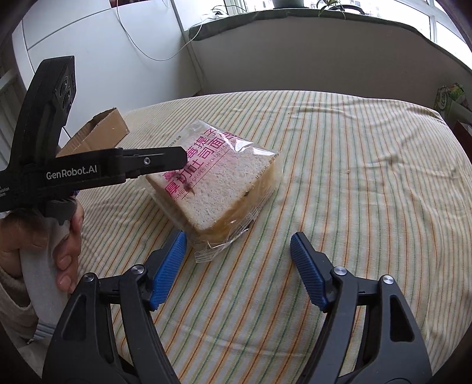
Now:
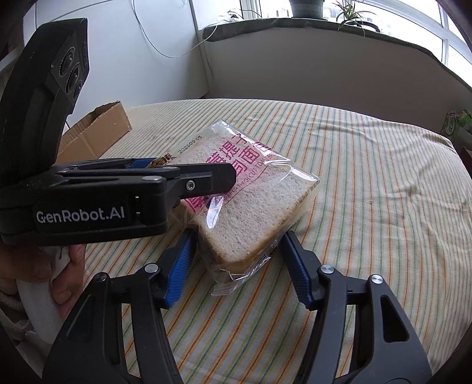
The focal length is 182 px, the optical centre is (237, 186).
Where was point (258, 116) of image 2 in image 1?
[243, 107]
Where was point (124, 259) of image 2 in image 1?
[129, 241]
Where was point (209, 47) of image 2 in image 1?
[196, 46]
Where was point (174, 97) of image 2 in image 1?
[167, 98]
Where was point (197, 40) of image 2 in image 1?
[184, 41]
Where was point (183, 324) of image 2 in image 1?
[179, 290]
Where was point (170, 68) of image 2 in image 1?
[160, 71]
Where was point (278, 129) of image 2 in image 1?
[261, 116]
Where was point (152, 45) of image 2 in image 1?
[140, 51]
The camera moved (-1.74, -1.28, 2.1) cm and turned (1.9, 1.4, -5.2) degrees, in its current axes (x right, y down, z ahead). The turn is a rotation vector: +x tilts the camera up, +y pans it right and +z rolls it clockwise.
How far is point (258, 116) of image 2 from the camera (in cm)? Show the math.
Match in image 1: (243, 107)
Lens distortion: too large to triangulate
Estimated depth ≈ 24.8 cm
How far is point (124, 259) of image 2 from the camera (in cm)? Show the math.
Match in image 1: (129, 241)
Lens distortion: too large to triangulate
Estimated depth ≈ 12.2 cm
